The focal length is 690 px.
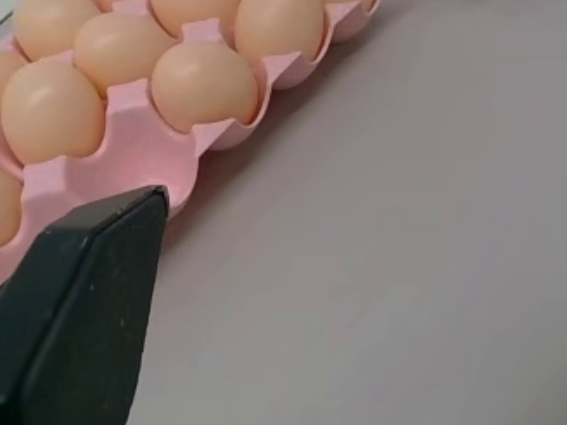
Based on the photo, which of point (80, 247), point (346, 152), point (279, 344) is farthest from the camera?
point (346, 152)

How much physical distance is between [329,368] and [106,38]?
17.6 centimetres

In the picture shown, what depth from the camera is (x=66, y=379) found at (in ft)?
0.23

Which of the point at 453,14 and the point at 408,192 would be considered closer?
the point at 408,192

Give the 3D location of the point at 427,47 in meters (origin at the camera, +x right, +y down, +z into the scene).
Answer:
(0.067, -0.077, 0.311)

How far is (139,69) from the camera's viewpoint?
0.30 m

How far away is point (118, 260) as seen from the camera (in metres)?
0.08

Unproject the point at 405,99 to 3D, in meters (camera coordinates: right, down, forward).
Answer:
(0.053, -0.049, 0.291)

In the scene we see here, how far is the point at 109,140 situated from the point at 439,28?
162 millimetres

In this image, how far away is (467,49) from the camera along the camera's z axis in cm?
30.4

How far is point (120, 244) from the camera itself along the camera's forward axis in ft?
0.28

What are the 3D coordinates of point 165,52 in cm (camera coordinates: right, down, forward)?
(-4.9, -6.6, 28.2)

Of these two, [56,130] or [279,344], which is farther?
[56,130]

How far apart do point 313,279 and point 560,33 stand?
0.542ft

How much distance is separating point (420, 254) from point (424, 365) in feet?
0.14

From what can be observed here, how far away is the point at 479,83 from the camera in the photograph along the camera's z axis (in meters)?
0.29

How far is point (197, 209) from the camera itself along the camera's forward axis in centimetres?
27.6

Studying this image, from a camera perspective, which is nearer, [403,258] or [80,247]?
[80,247]

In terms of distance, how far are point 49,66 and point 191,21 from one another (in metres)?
0.07

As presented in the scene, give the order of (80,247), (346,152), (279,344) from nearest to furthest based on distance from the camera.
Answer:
(80,247) < (279,344) < (346,152)

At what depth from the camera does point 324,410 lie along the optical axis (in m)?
0.21

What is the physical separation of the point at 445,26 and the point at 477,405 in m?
0.19

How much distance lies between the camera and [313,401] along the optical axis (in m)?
0.21
